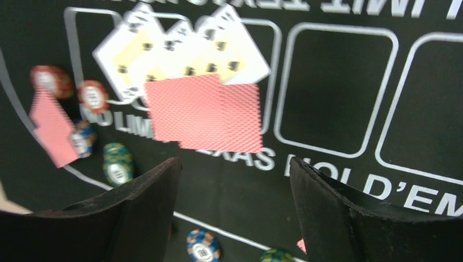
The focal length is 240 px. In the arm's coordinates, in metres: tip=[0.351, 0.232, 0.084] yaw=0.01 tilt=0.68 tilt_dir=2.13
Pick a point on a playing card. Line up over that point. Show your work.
Playing card: pixel (134, 39)
Going straight down, the gripper lands at: (264, 145)
Gap right in the image ≈ -0.130 m
Gap up in the image ≈ 0.095 m
Image right, in the arm's axes = (cos(yaw), sin(yaw)) = (cos(0.01), sin(0.01)) = (1.000, 0.010)
Image up, in the arm's axes = (-sin(yaw), cos(yaw)) = (-0.010, 1.000)
Move = gap right · image right + gap up · image up = -0.130 · (1.000, 0.010) + 0.095 · (-0.010, 1.000) = (-0.131, 0.094) m
Goal = tip + move = (0.351, 0.232) + (-0.131, 0.094) = (0.220, 0.326) m
Length of the move = √((-0.131)² + 0.094²) = 0.161 m
Lined up already (within 0.02 m)? 0.161 ≥ 0.02, so no
